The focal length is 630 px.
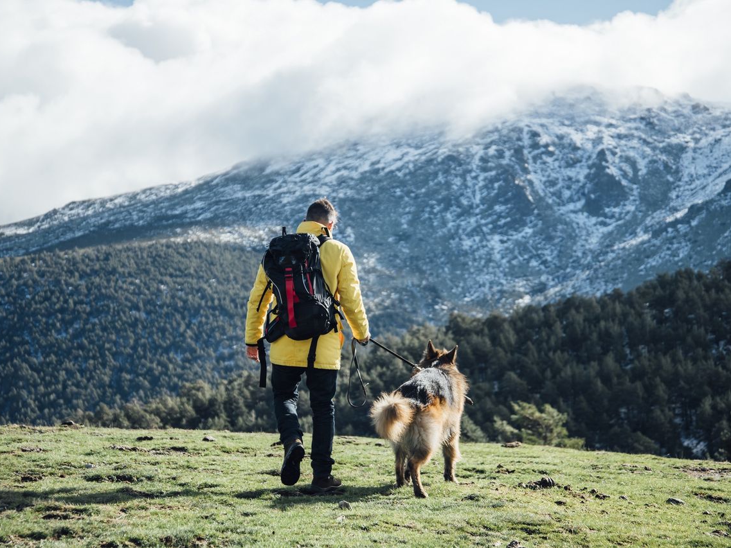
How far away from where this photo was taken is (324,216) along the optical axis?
10.1m

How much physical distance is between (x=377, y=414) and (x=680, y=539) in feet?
14.6

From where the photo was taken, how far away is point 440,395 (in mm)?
11020

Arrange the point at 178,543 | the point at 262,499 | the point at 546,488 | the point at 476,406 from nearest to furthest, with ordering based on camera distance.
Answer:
the point at 178,543 < the point at 262,499 < the point at 546,488 < the point at 476,406

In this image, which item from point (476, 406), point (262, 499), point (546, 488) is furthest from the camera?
point (476, 406)

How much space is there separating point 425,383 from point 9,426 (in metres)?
13.2

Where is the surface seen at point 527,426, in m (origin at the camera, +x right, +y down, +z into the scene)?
(11.99, 11.29, 46.57)

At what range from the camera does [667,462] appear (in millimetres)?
16732

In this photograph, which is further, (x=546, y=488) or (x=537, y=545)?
(x=546, y=488)

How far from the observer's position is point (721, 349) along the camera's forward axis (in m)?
72.9

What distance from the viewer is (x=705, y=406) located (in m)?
56.7

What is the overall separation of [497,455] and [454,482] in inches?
241

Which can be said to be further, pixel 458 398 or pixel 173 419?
pixel 173 419

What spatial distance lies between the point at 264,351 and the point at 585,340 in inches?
2968

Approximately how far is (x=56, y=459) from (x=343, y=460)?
582 cm

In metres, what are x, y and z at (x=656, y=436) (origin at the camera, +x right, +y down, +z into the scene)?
(28.08, 15.70, 60.70)

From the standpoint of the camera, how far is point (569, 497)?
10.7 metres

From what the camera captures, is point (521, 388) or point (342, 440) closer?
point (342, 440)

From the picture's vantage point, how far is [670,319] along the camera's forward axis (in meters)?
77.6

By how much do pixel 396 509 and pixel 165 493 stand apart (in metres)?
3.59

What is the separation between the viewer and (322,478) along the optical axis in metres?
9.93

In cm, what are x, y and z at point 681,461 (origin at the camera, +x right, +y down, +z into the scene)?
(853, 507, 1698)

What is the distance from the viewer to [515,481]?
1238cm
